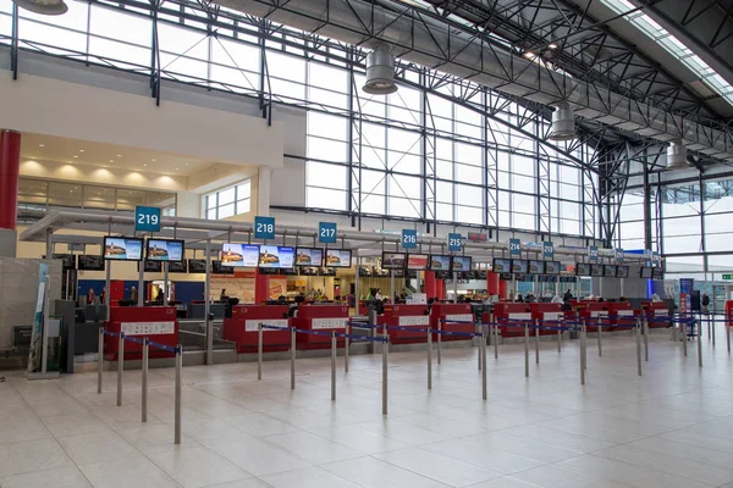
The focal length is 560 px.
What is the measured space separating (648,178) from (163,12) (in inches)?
1257

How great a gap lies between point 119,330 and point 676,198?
3660 cm

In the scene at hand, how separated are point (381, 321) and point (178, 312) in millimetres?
6412

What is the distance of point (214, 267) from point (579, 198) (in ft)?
95.8

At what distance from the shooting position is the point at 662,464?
5203 millimetres

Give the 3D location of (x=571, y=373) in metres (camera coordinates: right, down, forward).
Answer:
(4.01, 2.55, 11.07)

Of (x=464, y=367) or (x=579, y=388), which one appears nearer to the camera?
(x=579, y=388)

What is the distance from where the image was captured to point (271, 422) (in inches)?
270

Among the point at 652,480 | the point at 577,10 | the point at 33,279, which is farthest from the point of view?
the point at 577,10

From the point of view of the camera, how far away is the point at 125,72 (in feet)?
72.6

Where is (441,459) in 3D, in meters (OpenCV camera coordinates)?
(0.71, 2.03, 5.32)

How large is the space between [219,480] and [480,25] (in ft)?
68.1

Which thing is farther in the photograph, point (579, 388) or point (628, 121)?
point (628, 121)

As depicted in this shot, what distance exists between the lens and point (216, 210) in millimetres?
27516

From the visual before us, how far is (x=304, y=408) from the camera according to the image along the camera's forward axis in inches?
304

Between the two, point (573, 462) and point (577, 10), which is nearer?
point (573, 462)

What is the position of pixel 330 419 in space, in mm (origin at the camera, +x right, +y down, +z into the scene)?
(-448, 2181, 7023)

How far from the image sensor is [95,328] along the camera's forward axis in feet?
45.9

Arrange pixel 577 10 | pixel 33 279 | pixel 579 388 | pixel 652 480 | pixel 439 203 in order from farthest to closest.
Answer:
pixel 439 203 → pixel 577 10 → pixel 33 279 → pixel 579 388 → pixel 652 480

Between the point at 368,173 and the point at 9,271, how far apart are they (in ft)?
64.2

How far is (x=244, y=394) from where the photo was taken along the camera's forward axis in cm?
880

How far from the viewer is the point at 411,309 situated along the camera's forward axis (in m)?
16.2

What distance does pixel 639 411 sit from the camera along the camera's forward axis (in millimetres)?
7570
